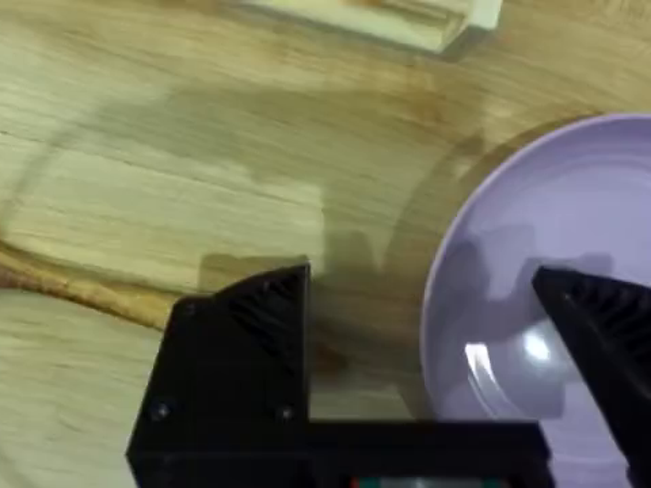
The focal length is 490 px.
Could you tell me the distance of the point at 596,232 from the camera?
223 mm

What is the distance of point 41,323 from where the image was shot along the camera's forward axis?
207 millimetres

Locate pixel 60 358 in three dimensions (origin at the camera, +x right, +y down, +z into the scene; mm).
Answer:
(-114, 49, 208)

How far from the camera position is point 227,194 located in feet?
0.69

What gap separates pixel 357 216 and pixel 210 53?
0.306 feet

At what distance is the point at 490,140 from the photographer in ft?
0.72

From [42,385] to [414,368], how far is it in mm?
162

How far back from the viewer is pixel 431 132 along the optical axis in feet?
0.72

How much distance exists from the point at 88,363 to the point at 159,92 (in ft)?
0.39

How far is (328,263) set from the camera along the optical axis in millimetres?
217

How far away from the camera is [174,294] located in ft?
0.68

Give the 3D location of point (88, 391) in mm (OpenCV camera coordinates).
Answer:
(-102, 64, 210)

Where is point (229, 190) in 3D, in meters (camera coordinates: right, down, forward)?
(-0.041, -0.023, 0.212)

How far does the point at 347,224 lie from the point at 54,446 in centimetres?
16.0

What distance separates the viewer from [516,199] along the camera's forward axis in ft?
0.71

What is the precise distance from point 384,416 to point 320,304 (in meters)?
0.06

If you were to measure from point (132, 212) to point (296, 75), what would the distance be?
3.60 inches

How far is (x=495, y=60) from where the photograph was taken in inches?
8.66
